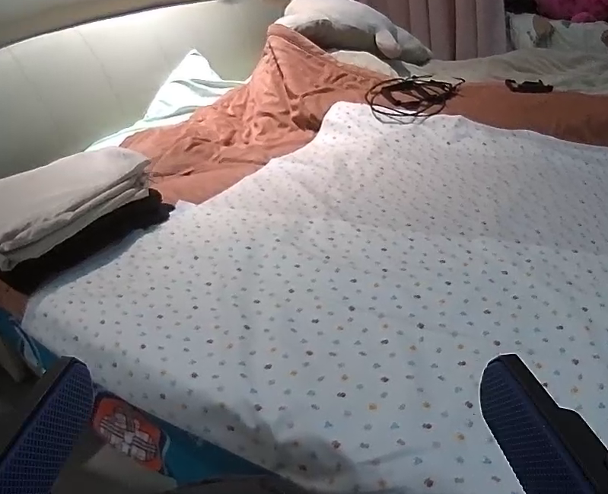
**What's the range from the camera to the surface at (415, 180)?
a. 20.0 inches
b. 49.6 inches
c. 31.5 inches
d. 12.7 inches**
c. 31.5 inches

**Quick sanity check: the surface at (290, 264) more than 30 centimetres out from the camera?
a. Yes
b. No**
a. Yes

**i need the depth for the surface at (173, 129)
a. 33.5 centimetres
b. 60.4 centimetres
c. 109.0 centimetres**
c. 109.0 centimetres

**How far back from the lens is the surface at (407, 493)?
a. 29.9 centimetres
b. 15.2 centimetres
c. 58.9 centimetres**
a. 29.9 centimetres

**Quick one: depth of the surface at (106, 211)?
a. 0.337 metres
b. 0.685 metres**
b. 0.685 metres

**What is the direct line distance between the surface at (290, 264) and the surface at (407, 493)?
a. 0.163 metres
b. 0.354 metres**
b. 0.354 metres

